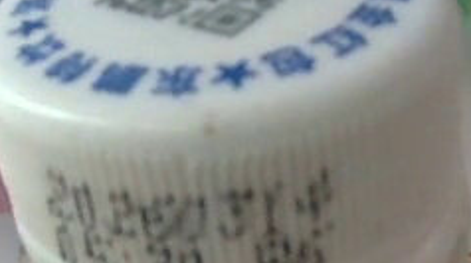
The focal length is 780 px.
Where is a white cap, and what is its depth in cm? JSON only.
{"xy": [220, 109], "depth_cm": 5.4}
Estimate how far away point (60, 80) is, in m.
0.058
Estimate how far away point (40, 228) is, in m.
0.062
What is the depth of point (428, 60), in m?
0.059
